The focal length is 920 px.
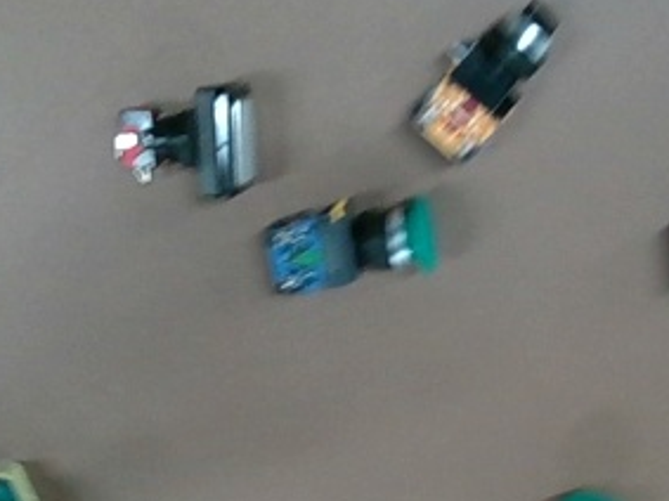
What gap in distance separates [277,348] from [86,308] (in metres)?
0.100

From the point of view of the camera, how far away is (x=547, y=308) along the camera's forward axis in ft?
1.508

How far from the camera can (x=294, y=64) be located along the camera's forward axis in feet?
1.439

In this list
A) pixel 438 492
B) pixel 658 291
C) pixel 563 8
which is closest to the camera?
pixel 563 8

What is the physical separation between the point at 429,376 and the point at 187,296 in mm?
131

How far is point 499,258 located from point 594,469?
0.130m

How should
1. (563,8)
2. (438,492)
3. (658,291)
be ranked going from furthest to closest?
(438,492)
(658,291)
(563,8)

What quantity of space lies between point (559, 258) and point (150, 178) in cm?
20.5

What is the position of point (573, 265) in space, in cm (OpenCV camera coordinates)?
(12.0, 0.8, 45.4)

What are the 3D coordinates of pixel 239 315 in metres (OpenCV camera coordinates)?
(-0.048, 0.034, 0.472)

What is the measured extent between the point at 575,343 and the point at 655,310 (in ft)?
0.144

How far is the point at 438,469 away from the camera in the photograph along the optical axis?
0.486 meters

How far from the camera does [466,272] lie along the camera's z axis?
18.04 inches

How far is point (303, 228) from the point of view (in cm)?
43.1

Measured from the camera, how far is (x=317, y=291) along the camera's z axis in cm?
46.4

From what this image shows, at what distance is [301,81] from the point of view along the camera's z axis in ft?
1.444

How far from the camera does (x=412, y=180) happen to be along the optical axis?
448mm

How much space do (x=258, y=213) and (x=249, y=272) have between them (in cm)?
3.1

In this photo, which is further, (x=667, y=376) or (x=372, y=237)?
(x=667, y=376)

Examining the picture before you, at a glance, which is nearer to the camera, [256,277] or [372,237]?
[372,237]

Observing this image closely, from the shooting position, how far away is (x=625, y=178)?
44.1cm

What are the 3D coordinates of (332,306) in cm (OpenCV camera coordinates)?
(-0.1, 2.9, 46.7)
